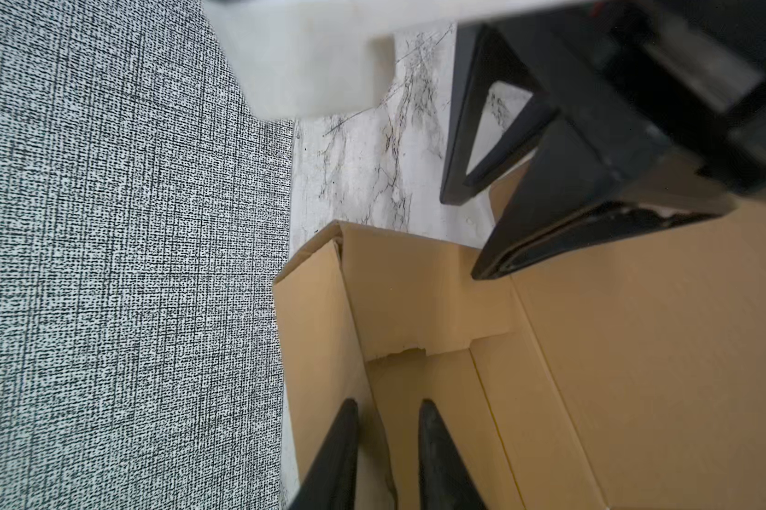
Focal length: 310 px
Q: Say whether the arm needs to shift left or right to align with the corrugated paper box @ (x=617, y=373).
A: right
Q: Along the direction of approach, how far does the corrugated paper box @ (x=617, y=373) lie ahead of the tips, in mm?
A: 59
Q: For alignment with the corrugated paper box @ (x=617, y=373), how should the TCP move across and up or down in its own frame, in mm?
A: right 129, down 49
